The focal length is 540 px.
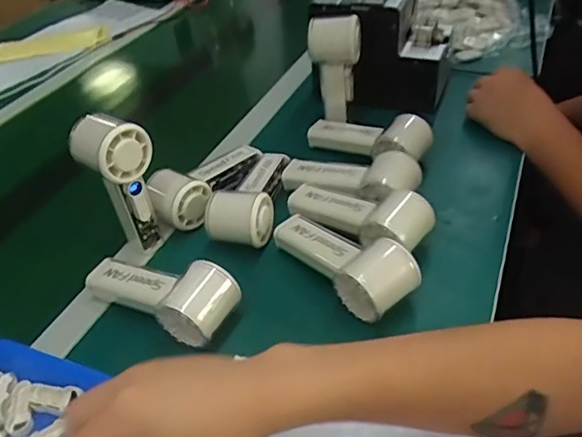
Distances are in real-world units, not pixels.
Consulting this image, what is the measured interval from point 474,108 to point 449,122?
0.196ft

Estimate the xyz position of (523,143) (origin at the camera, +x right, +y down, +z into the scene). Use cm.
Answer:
(28.1, -9.0, 64.6)

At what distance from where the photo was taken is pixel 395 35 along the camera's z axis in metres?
0.72

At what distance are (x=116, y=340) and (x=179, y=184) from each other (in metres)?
0.18

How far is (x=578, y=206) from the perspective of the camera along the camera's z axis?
580 millimetres

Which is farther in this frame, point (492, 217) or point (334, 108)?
point (334, 108)

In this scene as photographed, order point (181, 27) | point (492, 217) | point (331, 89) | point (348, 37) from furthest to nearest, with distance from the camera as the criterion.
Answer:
1. point (181, 27)
2. point (331, 89)
3. point (348, 37)
4. point (492, 217)

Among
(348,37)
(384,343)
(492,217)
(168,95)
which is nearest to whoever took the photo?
(384,343)

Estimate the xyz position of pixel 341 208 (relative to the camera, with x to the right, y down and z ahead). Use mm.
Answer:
(53, -10, 559)

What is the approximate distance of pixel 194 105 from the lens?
159.6 cm

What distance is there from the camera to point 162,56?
56.24 inches

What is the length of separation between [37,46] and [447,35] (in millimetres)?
848

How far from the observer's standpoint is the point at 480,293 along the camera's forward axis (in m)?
0.51

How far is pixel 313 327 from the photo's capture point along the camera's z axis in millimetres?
494

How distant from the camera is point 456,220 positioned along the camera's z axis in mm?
582

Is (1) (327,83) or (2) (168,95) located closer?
(1) (327,83)

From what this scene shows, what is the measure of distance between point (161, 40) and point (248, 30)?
78.5 centimetres

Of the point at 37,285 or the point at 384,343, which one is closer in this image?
the point at 384,343

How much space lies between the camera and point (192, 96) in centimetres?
157.1

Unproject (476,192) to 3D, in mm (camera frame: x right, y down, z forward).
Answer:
(215, -30, 621)

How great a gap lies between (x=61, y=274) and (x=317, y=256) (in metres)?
0.37

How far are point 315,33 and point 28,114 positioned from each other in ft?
1.67

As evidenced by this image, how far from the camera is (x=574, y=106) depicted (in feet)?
3.38
